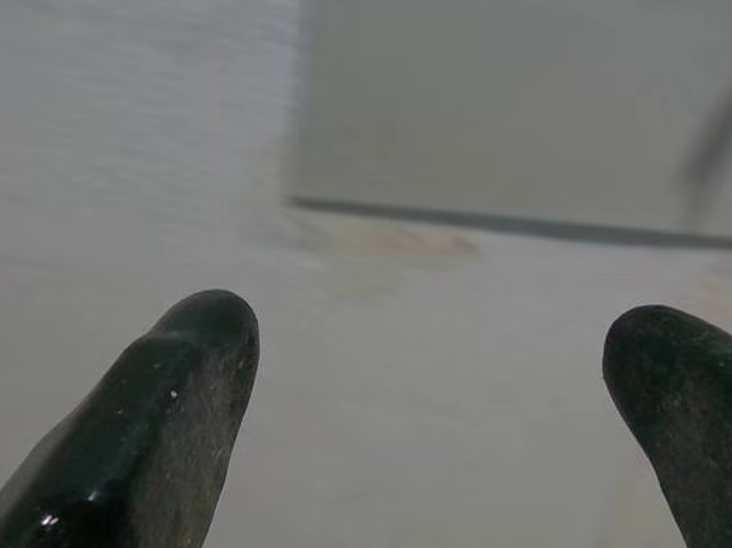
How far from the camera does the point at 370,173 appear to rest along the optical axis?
0.271 metres

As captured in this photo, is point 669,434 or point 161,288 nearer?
point 669,434

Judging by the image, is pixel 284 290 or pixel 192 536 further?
pixel 284 290

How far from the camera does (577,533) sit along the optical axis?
1.442ft

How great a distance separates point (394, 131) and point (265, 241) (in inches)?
3.18

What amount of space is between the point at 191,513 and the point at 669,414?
6.8cm

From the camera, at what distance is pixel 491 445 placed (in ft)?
1.240

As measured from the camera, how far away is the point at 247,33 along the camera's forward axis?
23.6 cm

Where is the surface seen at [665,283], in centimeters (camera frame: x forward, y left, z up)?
(33.2, -17.8, -0.6)

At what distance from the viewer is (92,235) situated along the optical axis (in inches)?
10.57

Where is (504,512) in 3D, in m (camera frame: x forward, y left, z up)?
(0.414, -0.101, -0.174)

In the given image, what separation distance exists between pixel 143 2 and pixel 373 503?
31.9 cm

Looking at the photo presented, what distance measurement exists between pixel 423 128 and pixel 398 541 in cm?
29.7

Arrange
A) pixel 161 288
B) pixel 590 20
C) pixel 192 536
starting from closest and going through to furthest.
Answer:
1. pixel 192 536
2. pixel 590 20
3. pixel 161 288

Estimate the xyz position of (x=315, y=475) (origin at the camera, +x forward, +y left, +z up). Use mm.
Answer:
(364, 31, -127)

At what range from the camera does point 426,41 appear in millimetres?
245

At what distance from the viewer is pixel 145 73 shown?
0.783ft

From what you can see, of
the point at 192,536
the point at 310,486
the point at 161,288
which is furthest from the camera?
the point at 310,486

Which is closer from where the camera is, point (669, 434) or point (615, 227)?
point (669, 434)

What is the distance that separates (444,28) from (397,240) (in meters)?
0.102

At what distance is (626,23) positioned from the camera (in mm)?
252

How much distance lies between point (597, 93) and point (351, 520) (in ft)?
1.004

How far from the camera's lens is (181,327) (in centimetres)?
8.4
